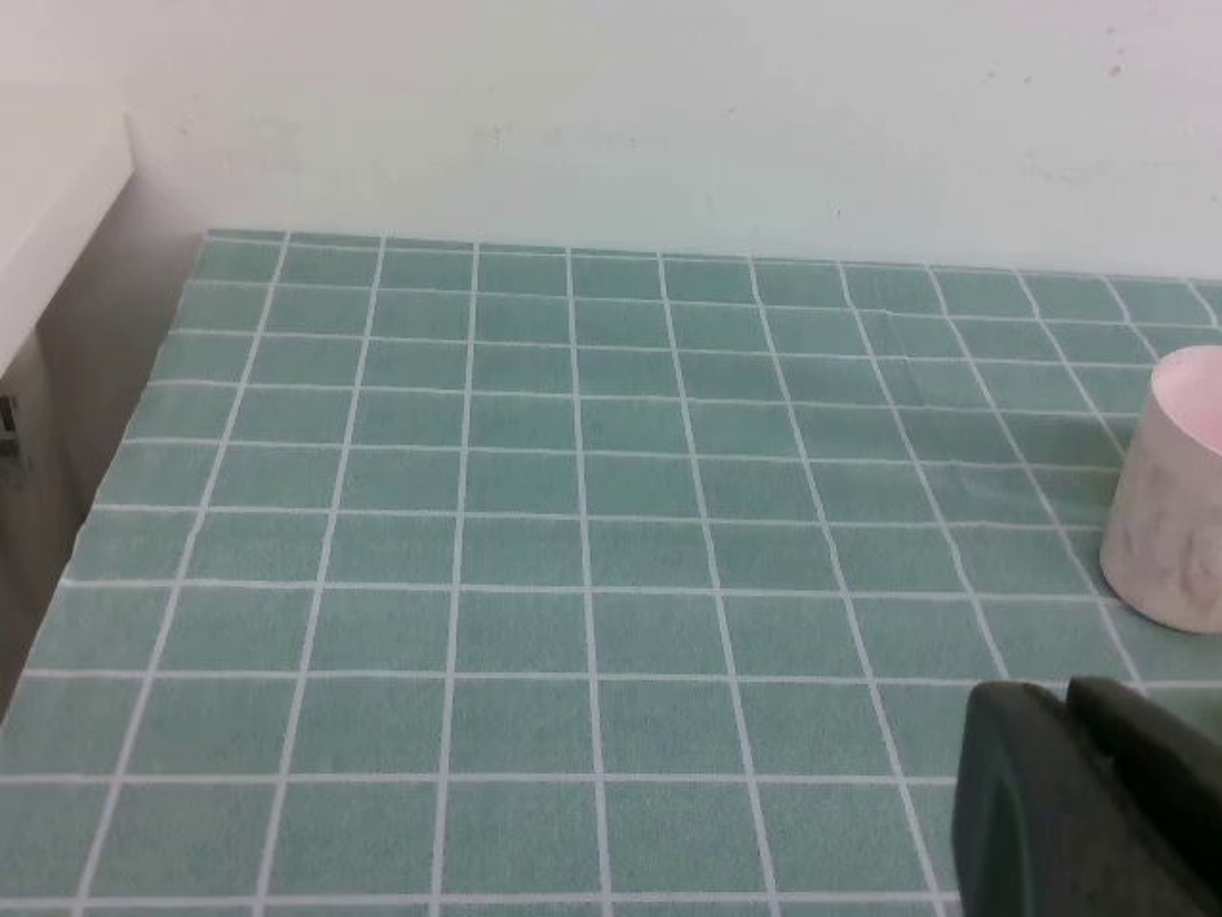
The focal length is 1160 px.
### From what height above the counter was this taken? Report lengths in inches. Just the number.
12.2

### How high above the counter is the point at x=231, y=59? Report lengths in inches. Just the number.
3.5

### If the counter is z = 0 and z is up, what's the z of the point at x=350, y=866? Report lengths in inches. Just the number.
0.0

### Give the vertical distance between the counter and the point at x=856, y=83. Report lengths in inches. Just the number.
3.9

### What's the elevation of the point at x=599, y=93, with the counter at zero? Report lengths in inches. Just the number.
3.3

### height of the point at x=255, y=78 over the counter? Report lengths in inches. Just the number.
3.1

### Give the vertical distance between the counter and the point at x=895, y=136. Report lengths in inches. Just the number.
2.8

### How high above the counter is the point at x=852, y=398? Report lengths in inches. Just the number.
0.0

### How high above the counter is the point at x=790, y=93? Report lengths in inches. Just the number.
3.6

